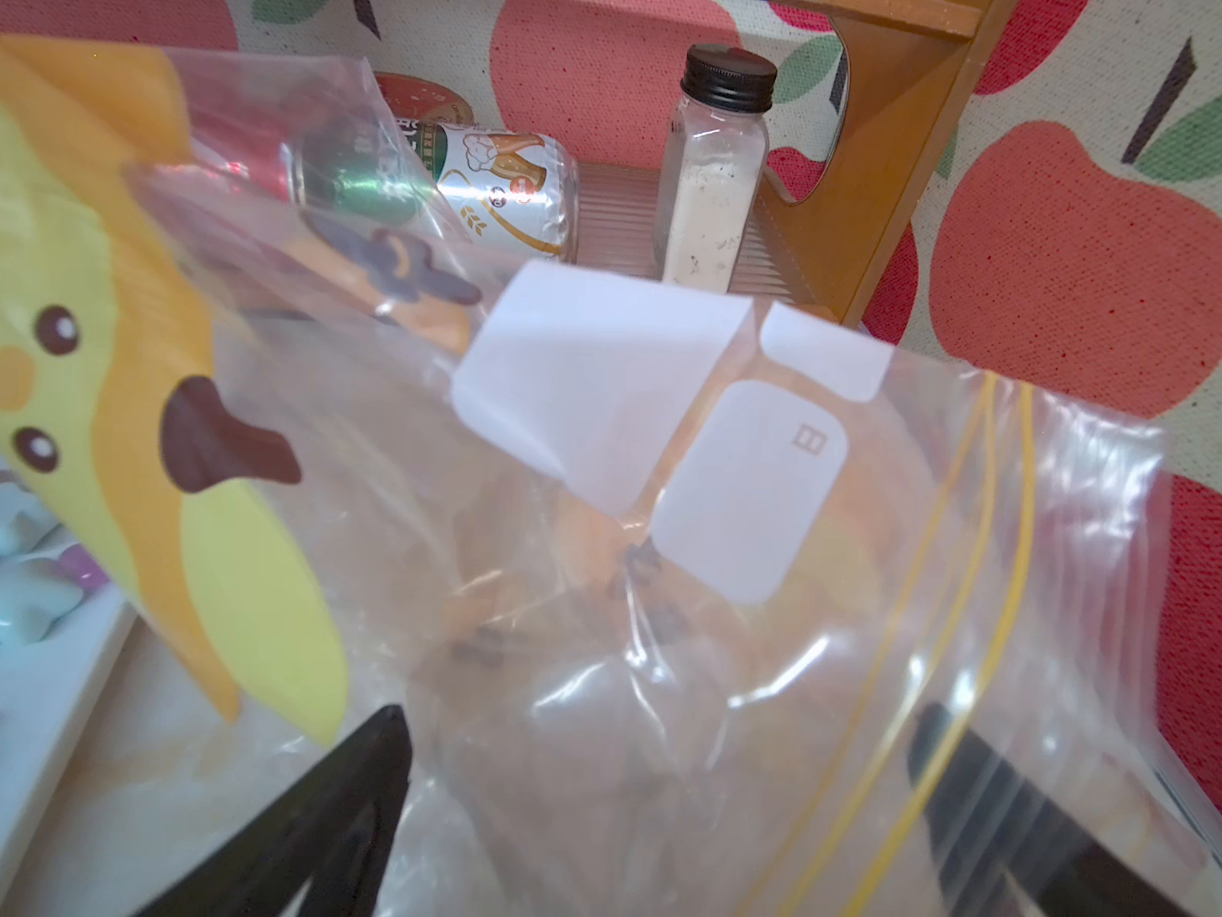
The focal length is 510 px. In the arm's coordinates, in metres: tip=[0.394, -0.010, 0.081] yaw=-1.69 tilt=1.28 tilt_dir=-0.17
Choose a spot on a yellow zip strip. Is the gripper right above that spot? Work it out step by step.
Yellow zip strip: at (933, 772)
Going straight down, the gripper lands at: (616, 828)
Offset right in the image ≈ 0.049 m
Offset up in the image ≈ -0.005 m (measured in the arm's xy plane; from this camera angle, the point appears above the landing spot)
Image right, in the arm's axes = (cos(yaw), sin(yaw)) = (cos(-1.69), sin(-1.69)) = (-0.119, -0.993)
Image up, in the arm's axes = (-sin(yaw), cos(yaw)) = (0.993, -0.119)
Move = offset right * image right + offset up * image up = 0.049 * (-0.119, -0.993) + (-0.005) * (0.993, -0.119) = (-0.011, -0.048) m
Target = tip + move = (0.394, -0.010) + (-0.011, -0.048) = (0.383, -0.058) m
Length of the move = sqrt((-0.011)^2 + (-0.048)^2) = 0.049 m
Lined up (within 0.02 m)? 0.049 >= 0.02, so no
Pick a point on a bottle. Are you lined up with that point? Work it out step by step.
Bottle: at (719, 131)
Going straight down, the gripper lands at: (616, 828)
Offset right in the image ≈ 0.021 m
Offset up in the image ≈ 0.229 m
Image right, in the arm's axes = (cos(yaw), sin(yaw)) = (cos(-1.69), sin(-1.69)) = (-0.119, -0.993)
Image up, in the arm's axes = (-sin(yaw), cos(yaw)) = (0.993, -0.119)
Move = offset right * image right + offset up * image up = 0.021 * (-0.119, -0.993) + 0.229 * (0.993, -0.119) = (0.225, -0.048) m
Target = tip + move = (0.394, -0.010) + (0.225, -0.048) = (0.619, -0.058) m
Length of the move = sqrt(0.225^2 + (-0.048)^2) = 0.230 m
Lined up (within 0.02 m)? 0.230 >= 0.02, so no
